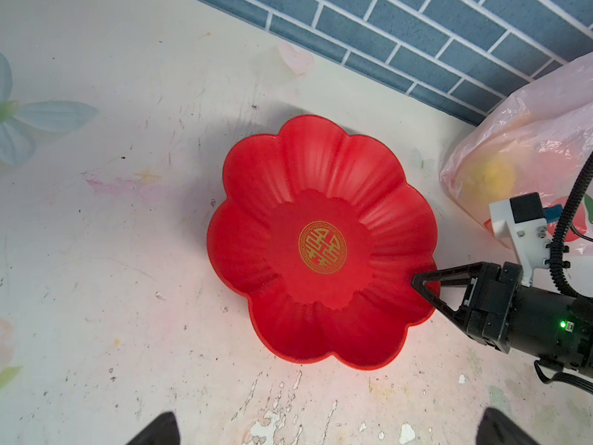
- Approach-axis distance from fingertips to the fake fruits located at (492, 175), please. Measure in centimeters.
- 36.3 centimeters
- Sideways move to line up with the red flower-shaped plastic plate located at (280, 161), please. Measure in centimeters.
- Left by 4.7 centimeters
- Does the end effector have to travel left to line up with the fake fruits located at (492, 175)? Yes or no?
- No
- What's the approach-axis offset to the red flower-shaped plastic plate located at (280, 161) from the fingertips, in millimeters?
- 273 millimeters
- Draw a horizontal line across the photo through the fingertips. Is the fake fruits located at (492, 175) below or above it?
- Above
